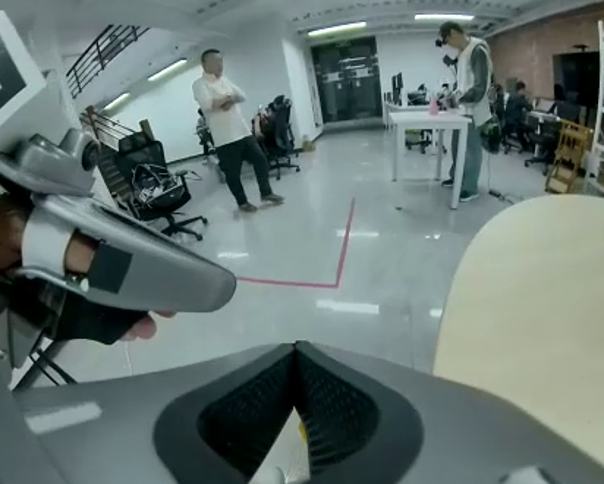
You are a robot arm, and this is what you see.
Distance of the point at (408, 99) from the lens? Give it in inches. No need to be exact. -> 113 inches
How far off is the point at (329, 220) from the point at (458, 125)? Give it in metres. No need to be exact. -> 1.29 metres
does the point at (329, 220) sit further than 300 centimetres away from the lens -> no
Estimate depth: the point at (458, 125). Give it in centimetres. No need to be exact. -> 133 centimetres
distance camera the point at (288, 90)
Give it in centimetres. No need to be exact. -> 386 centimetres
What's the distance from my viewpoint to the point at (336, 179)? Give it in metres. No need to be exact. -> 2.77 metres
